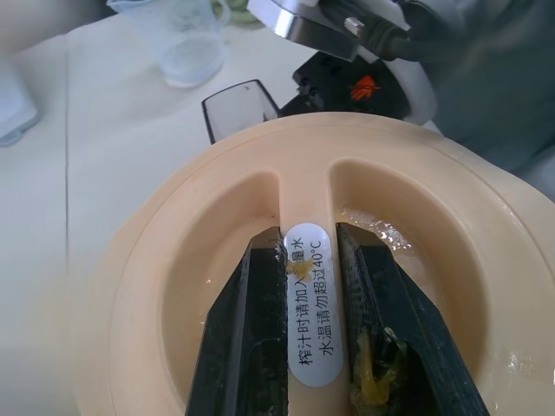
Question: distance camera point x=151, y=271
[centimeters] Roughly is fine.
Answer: 11 cm

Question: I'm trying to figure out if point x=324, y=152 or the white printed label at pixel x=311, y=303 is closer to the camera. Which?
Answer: the white printed label at pixel x=311, y=303

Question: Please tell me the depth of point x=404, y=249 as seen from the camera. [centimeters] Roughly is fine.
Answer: 11 cm

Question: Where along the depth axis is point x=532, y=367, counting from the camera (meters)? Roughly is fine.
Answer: 0.07 m

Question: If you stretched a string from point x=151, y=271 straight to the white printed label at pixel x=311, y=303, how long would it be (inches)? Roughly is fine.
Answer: 2 in

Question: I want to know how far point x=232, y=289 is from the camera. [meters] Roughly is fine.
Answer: 0.07 m

